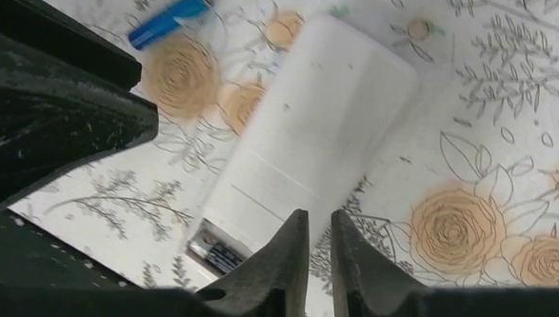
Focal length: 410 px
what depth is the surface at 176,239 at
Answer in mm. A rough figure will do.
Answer:
219mm
How far off is the surface at 95,95 from whoever took this picture in mm? A rough figure will do.
Answer:
121mm
What's the camera depth reading for the surface at 129,4 in mm? A rough figure will do.
Answer:
207mm
What depth would a depth sensor at the camera report for the surface at 389,224 in mm? A rough figure will do.
Answer:
183mm
Depth check: which is nearer the camera, the surface at 50,116 or the surface at 436,246?
Answer:
The surface at 50,116
Compute the depth of the surface at 92,11 in camera coordinates. Answer in mm. A rough figure will do.
Answer:
214mm
